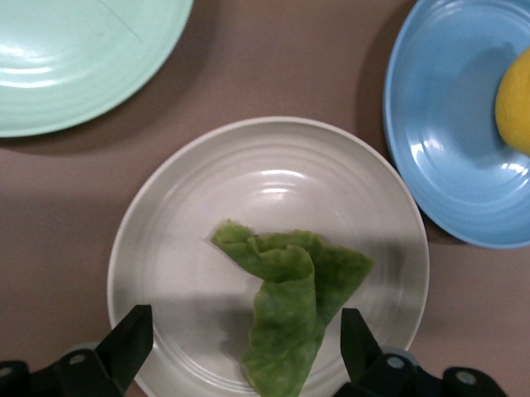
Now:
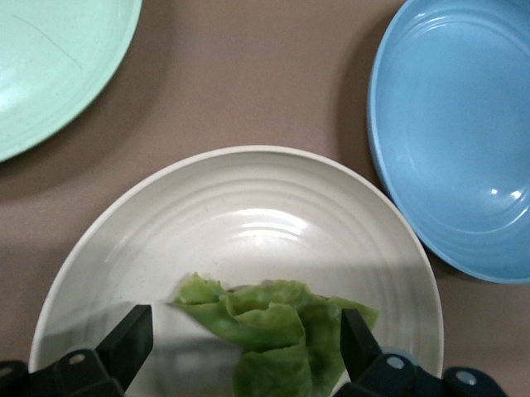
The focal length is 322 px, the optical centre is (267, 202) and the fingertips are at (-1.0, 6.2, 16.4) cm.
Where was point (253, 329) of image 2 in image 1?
[273, 265]
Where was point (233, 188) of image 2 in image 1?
[262, 151]
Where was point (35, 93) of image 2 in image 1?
[104, 62]
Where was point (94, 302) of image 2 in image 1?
[149, 237]
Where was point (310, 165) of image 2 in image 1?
[329, 135]
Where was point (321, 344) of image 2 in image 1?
[327, 282]
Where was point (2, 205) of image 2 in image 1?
[79, 155]
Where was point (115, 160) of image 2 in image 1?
[166, 122]
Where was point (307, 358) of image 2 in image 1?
[314, 290]
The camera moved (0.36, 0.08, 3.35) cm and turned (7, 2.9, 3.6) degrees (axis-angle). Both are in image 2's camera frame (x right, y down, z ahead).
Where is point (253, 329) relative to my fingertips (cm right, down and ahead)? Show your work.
In image 1: (273, 265)
Lens distortion: small
Without the rotation = (273, 265) rotated by (-7, -2.9, -3.6) degrees = (262, 307)
Shift in y = 307 - 329 = -22 px
Pixels from centre = 307 - 202 = 105 px
Depth = (focal length × move down - pixels from centre × move ahead) / shift = (322 × 0.08 - 105 × 3.35) / (-22) = (25.76 - 351.75) / (-22) = -325.99 / (-22) = 14.8 cm
Right of the camera = (x - centre x) × depth / focal length = (253 - 267) × 14.8 / 322 = -0.6 cm
Down from the camera = (y - centre y) × depth / focal length = (329 - 202) × 14.8 / 322 = 5.8 cm
Offset = (right, down, depth) - fingertips = (-0.6, 5.8, 14.8) - (-1.0, 6.2, 16.4) = (0.4, -0.4, -1.6) cm
Between the fingers? yes
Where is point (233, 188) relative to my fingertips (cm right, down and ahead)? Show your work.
In image 1: (262, 151)
Lens distortion: small
Without the rotation = (262, 151) rotated by (-7, -2.9, -3.6) degrees = (244, 192)
Shift in x = 244 - 233 = 11 px
Pixels from centre = 244 - 267 = -23 px
Depth = (focal length × move right - pixels from centre × move ahead) / shift = (322 × 0.36 - (-23) × 3.35) / 11 = (115.92 - (-77.05)) / 11 = 192.97 / 11 = 17.5 cm
Right of the camera = (x - centre x) × depth / focal length = (233 - 267) × 17.5 / 322 = -1.8 cm
Down from the camera = (y - centre y) × depth / focal length = (188 - 202) × 17.5 / 322 = -0.8 cm
Offset = (right, down, depth) - fingertips = (-1.8, -0.8, 17.5) - (-1.0, 6.2, 16.4) = (-0.8, -7.0, 1.1) cm
Between the fingers? no
